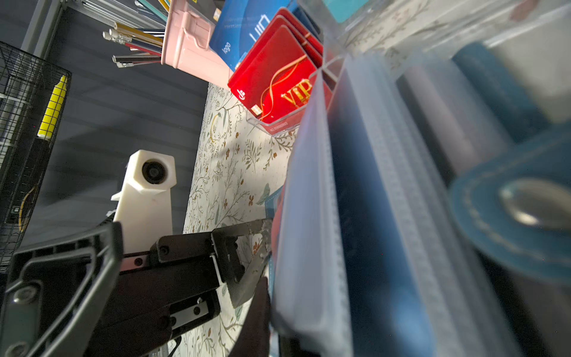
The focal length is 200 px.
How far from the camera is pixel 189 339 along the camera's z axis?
31.8cm

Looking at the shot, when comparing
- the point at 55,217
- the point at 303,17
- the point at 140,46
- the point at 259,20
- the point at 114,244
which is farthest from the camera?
the point at 55,217

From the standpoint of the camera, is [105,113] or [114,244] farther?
[105,113]

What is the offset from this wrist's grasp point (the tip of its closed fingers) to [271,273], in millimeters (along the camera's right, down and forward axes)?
(-2, 25, 67)

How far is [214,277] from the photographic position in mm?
181

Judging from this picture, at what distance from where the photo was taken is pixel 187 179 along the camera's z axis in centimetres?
60.7

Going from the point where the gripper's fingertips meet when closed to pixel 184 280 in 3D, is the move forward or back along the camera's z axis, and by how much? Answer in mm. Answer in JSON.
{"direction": "forward", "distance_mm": 67}

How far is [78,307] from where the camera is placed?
0.078 meters

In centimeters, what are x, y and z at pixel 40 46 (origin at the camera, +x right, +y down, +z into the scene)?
(-52.6, -26.8, 44.7)

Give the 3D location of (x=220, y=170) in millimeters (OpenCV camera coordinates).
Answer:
(-94, -6, 344)

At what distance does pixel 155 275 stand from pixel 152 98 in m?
0.574

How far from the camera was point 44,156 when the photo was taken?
13.84 inches

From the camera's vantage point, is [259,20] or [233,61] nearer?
[259,20]

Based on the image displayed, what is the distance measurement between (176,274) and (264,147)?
13.4cm

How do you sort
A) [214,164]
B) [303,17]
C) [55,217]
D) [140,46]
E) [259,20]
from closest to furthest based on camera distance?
[303,17] < [259,20] < [140,46] < [214,164] < [55,217]

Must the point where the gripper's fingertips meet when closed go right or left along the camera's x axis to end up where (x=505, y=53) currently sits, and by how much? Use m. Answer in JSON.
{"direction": "right", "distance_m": 0.081}

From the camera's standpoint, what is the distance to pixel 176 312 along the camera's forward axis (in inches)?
5.99

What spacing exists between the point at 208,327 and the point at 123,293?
17.1 cm

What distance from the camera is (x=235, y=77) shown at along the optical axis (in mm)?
164

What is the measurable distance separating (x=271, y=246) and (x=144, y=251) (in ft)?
0.350

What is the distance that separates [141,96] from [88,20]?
204 mm

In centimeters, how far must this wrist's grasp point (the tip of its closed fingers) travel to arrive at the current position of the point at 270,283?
6.8

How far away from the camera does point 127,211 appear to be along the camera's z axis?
0.165 meters

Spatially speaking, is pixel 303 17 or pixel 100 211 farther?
pixel 100 211

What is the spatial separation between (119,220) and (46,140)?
0.347m

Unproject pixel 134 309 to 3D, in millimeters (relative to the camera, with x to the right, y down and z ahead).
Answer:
(-91, 83, 130)

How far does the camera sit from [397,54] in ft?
0.334
